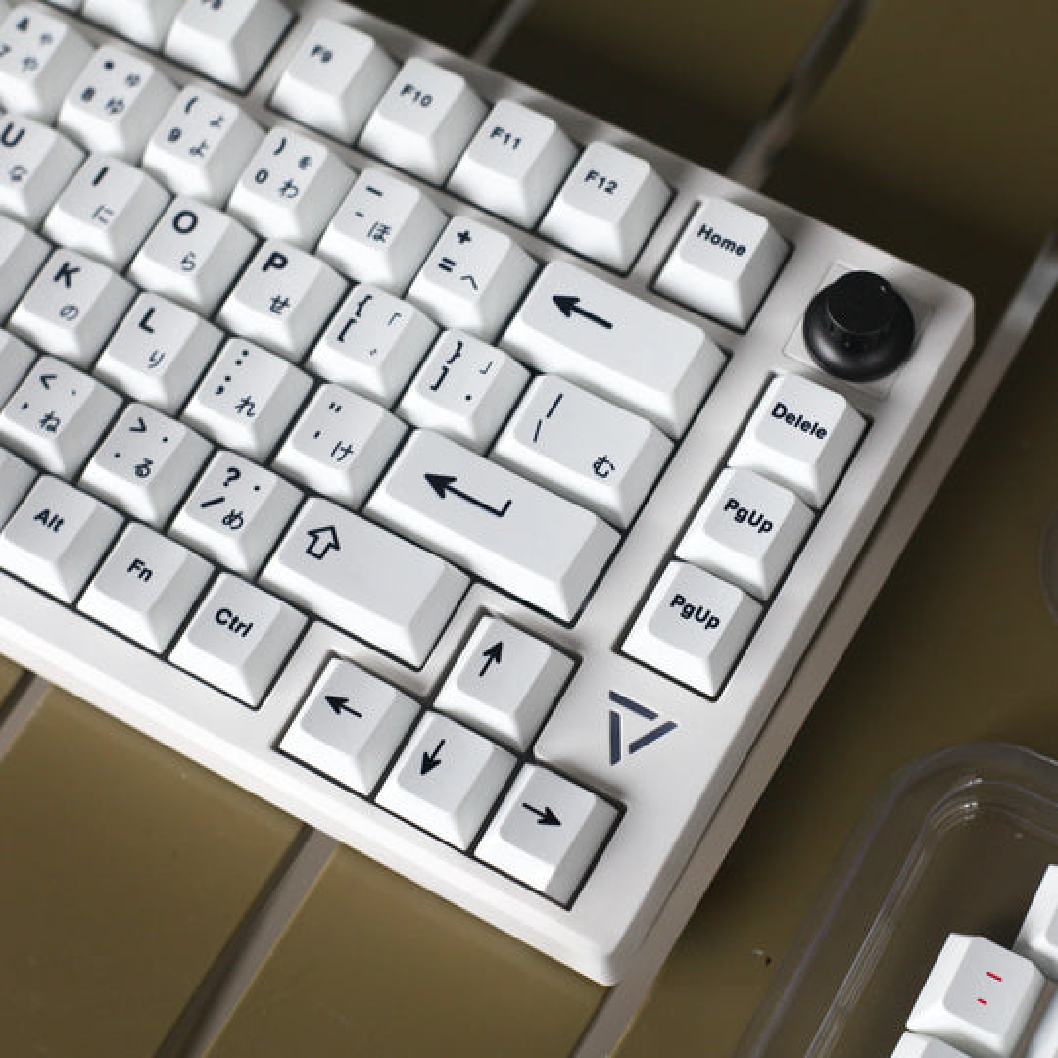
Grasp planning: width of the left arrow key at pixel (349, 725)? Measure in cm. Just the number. 1.8
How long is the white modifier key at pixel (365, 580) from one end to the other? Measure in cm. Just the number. 3.2
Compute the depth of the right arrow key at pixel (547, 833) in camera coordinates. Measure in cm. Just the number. 38.0
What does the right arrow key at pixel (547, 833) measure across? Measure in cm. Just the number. 1.9
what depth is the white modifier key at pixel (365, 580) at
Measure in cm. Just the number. 39.7
